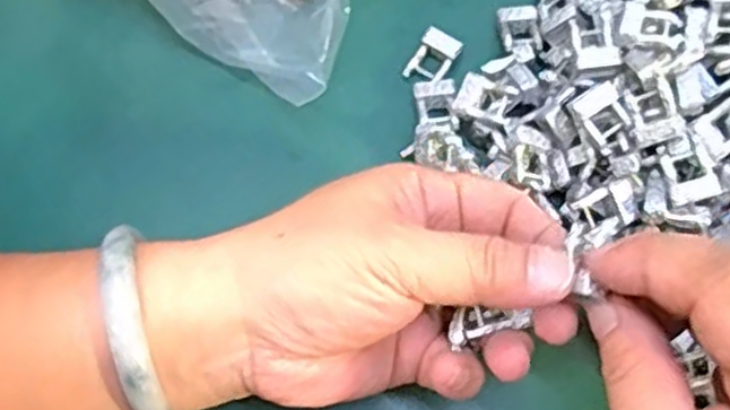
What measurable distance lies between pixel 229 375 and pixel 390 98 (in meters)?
0.14

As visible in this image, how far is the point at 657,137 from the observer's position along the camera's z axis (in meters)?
0.29

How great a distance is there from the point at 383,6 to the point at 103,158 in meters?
0.13

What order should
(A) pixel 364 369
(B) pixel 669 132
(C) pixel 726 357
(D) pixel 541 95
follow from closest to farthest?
(C) pixel 726 357 → (A) pixel 364 369 → (B) pixel 669 132 → (D) pixel 541 95

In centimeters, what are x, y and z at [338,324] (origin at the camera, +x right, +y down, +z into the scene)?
(-0.8, 3.5, 24.0)

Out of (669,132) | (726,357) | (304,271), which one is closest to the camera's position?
(726,357)

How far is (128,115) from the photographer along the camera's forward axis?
1.131 ft

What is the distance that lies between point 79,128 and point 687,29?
0.24 m

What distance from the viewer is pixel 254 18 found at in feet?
1.09

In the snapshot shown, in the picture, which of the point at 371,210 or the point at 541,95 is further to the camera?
the point at 541,95

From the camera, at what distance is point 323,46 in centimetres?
33.3

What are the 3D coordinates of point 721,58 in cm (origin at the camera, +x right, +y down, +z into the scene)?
(13.0, -5.3, 30.6)

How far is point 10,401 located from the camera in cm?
25.3

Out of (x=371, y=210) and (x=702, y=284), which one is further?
(x=371, y=210)

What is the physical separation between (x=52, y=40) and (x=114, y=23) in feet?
0.09

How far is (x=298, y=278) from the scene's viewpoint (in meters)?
0.24

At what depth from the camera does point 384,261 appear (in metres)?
0.24

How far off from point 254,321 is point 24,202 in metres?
0.15

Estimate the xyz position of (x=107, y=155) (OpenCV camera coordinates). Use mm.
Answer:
(-105, -20, 343)

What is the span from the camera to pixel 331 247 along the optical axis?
0.24 meters

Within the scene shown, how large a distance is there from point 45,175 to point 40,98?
3.2 cm

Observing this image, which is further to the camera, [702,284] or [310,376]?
[310,376]

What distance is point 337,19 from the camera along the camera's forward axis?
13.46 inches
